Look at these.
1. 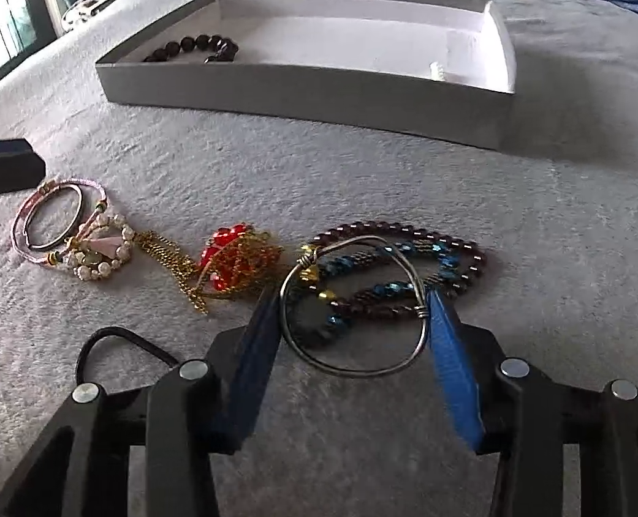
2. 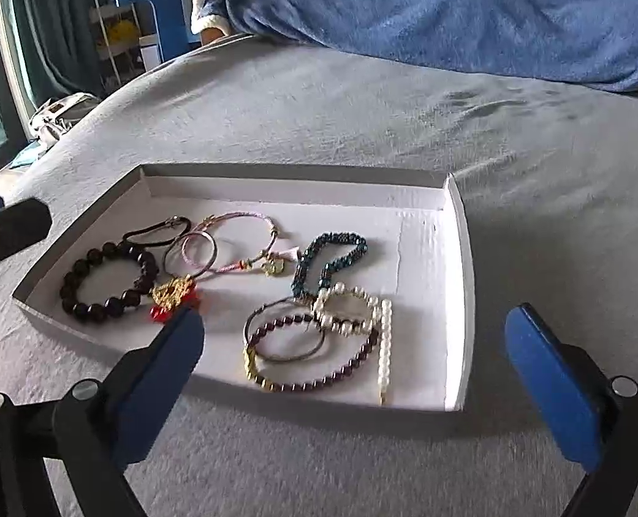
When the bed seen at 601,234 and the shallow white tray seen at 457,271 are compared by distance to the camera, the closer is the shallow white tray.
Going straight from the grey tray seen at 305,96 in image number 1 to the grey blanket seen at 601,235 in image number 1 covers 176 millimetres.
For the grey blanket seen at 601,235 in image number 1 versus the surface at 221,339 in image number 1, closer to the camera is the surface at 221,339 in image number 1.
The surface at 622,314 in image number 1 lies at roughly 123 millimetres from the camera.
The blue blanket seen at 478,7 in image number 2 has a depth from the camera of 604 millimetres.
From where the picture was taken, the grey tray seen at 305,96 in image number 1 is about 197 millimetres away.
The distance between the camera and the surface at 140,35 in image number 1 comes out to 261 millimetres.
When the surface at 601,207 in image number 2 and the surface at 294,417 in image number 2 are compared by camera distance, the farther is the surface at 601,207 in image number 2.
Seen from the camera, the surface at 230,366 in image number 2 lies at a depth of 206 millimetres.
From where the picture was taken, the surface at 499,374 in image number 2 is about 184 millimetres away.
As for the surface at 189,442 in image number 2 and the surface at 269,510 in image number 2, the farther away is the surface at 189,442 in image number 2.
